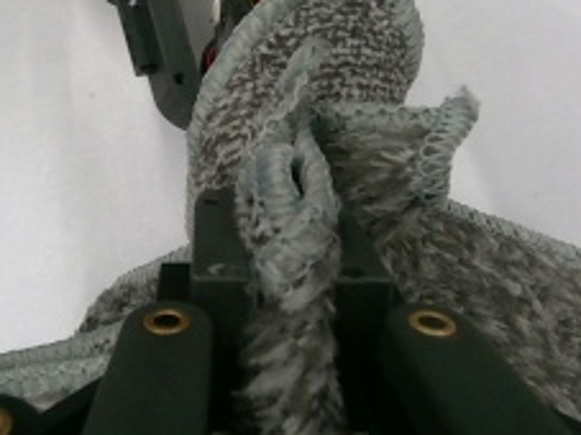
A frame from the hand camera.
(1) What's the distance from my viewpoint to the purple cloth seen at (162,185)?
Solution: This image doesn't seem to have a purple cloth in it.
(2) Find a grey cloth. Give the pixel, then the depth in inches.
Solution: (308,231), 3.2 inches
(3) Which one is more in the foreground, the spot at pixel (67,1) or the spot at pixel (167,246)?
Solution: Comparing the spot at pixel (67,1) with the spot at pixel (167,246), the nearer to the camera is the spot at pixel (167,246).
